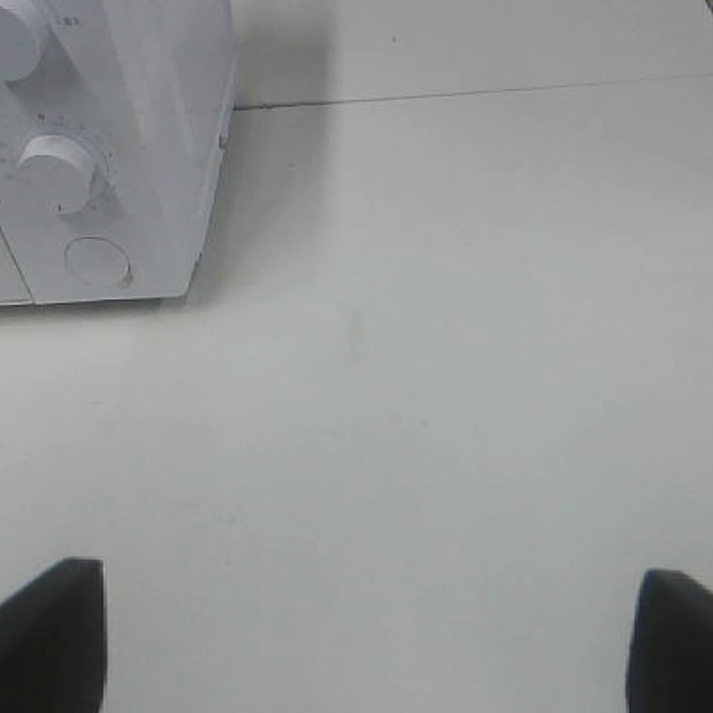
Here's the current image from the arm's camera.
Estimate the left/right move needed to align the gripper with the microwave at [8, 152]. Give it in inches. To line the gripper up with the microwave at [8, 152], it needs to move 7.0 in to the left.
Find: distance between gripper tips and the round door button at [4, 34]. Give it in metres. The straight-line distance between the gripper tips and the round door button at [4, 34] is 0.373 m.
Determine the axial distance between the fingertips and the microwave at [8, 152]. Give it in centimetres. The approach depth from the fingertips to the microwave at [8, 152] is about 37.2 cm.
